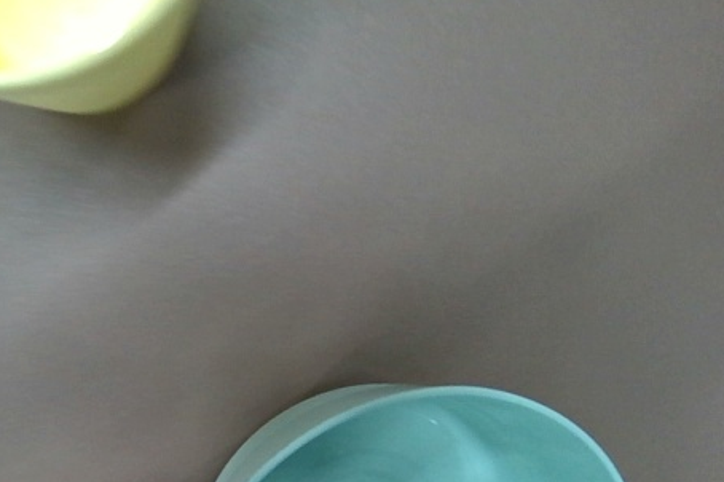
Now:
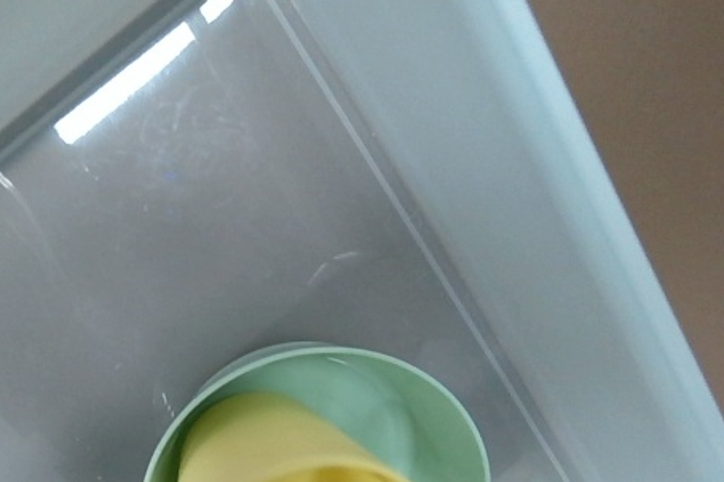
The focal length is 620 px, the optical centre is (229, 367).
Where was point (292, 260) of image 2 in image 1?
out of view
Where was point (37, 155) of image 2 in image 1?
out of view
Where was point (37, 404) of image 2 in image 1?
out of view
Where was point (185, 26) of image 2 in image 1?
out of view
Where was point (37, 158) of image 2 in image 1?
out of view
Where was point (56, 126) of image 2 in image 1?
out of view
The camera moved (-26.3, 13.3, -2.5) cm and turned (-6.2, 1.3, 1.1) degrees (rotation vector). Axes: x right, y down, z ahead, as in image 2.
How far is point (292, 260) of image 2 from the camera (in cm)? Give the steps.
Match in image 1: out of view, so can't triangulate
Estimated depth ≈ 22.6 cm
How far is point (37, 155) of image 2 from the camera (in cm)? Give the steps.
Match in image 1: out of view, so can't triangulate
Estimated depth ≈ 20.9 cm
